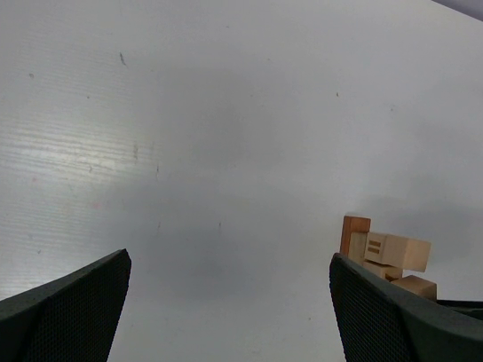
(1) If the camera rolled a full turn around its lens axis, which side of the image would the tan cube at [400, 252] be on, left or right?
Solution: right
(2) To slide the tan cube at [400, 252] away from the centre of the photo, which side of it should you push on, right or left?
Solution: left
